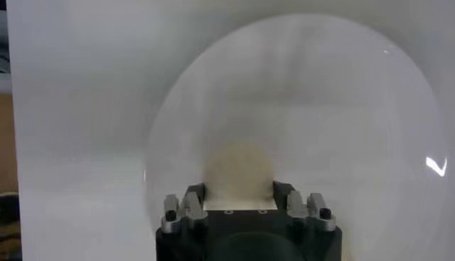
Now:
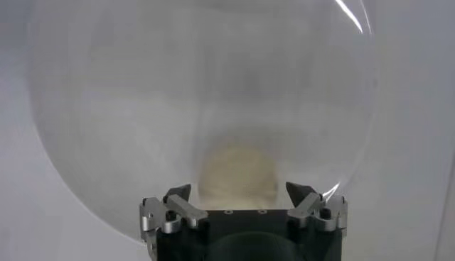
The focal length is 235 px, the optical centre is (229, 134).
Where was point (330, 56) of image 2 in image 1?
[396, 139]
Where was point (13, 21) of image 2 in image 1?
[127, 131]
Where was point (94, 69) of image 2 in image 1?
[191, 166]
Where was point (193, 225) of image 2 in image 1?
moved
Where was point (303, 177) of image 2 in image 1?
[372, 249]
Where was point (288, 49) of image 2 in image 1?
[358, 135]
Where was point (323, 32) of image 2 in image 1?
[390, 119]
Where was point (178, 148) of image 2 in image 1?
hidden
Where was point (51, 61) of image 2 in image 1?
[157, 163]
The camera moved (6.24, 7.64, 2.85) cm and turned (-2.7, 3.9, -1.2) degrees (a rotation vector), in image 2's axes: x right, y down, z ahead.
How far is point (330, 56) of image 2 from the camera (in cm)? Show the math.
Match in image 1: (396, 139)
Lens distortion: small
Corrected for the turn = (396, 139) rotated by (2.7, -3.9, 1.2) degrees = (373, 131)
Shift in y = 131 - 56 = 75 px
Pixels from centre = 131 - 134 = -3 px
Depth = (focal length * move down - pixels from centre * move ahead) / shift = (235 * 7.64 - (-3) * 2.85) / 75 = (1795.4 - (-8.55)) / 75 = 1803.95 / 75 = 24.1 cm
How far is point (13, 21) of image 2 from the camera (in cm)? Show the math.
Match in image 1: (127, 131)
Lens distortion: small
Corrected for the turn = (127, 131) rotated by (2.7, -3.9, 1.2) degrees = (107, 117)
Shift in y = 117 - 21 = 96 px
Pixels from centre = 117 - 134 = -17 px
Depth = (focal length * move down - pixels from centre * move ahead) / shift = (235 * 7.64 - (-17) * 2.85) / 96 = (1795.4 - (-48.45)) / 96 = 1843.85 / 96 = 19.2 cm
